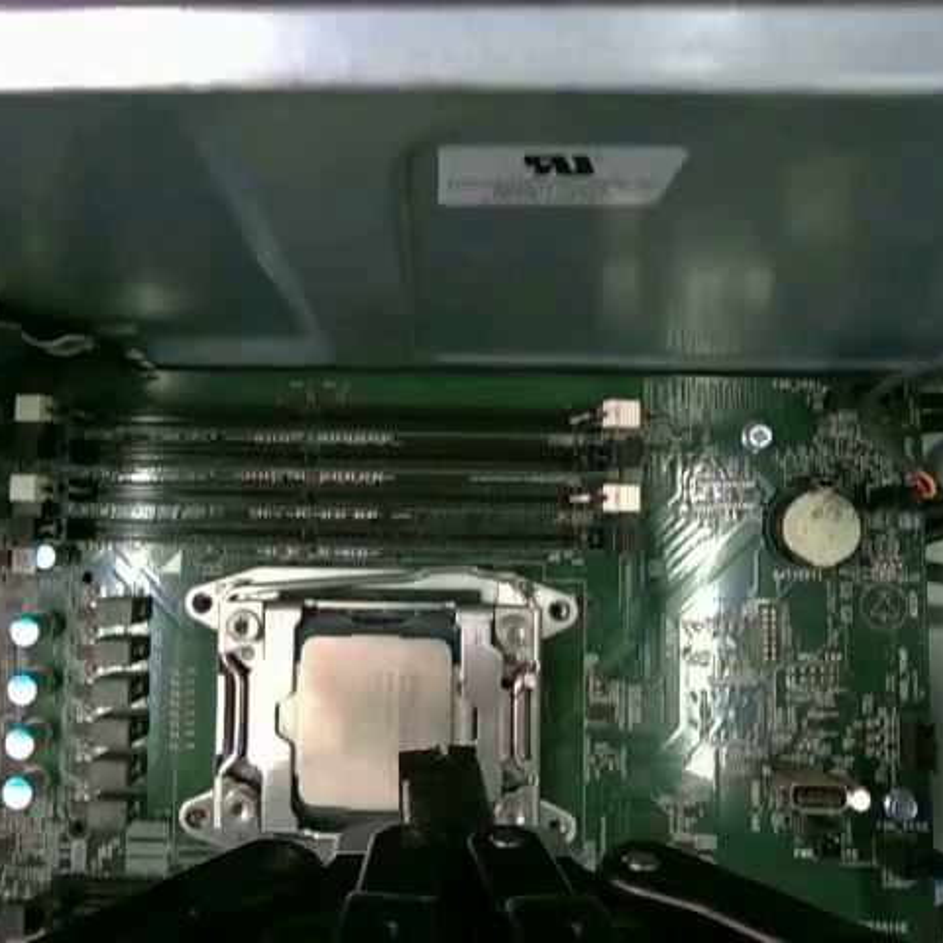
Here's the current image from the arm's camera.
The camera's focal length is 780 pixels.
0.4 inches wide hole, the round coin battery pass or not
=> No
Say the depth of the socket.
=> It's 7.7 inches away.
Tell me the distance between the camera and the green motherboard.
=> Maybe 8.0 inches.
